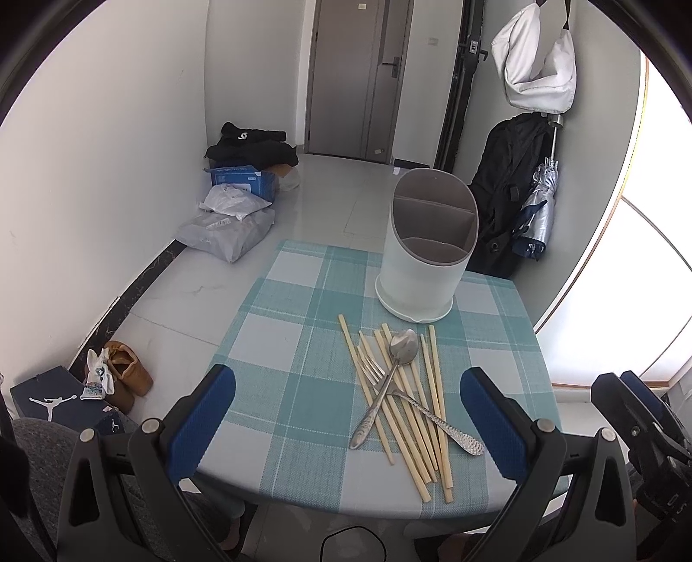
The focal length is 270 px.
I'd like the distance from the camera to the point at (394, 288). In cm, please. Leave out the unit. 32.9
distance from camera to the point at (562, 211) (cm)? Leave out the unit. 39.0
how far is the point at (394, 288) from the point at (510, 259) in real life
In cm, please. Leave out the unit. 39.3
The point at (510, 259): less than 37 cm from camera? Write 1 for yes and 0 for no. 0
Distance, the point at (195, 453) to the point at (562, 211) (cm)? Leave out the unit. 62.9
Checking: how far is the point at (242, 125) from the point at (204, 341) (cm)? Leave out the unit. 135.1
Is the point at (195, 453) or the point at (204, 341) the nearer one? point at (195, 453)
